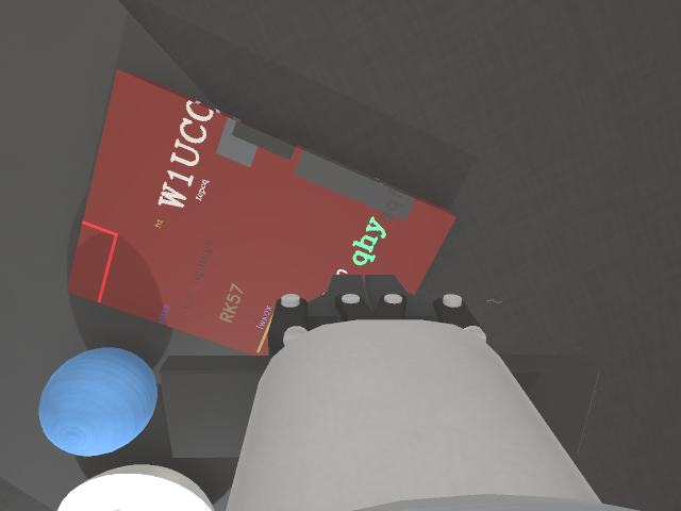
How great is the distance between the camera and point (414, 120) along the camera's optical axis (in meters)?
0.210

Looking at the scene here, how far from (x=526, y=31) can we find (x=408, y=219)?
10.6 centimetres

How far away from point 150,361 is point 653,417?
34.0 centimetres

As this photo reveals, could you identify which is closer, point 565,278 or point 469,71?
point 469,71

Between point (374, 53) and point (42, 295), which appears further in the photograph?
point (42, 295)

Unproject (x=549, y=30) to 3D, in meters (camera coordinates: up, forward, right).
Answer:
(0.109, 0.197, 0.101)

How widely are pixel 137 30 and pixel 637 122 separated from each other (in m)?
0.254

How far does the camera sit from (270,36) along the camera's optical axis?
0.195 meters

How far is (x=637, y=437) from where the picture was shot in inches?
11.35

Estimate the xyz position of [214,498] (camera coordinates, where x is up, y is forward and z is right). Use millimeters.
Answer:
(-176, 295, -91)

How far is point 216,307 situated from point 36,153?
12.0cm

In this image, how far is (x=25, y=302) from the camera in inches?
9.34

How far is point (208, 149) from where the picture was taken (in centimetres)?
19.8

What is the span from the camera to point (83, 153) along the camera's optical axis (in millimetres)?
209

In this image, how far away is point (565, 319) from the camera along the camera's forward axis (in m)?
0.253

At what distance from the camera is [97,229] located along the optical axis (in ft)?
0.689

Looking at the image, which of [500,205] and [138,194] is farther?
[500,205]

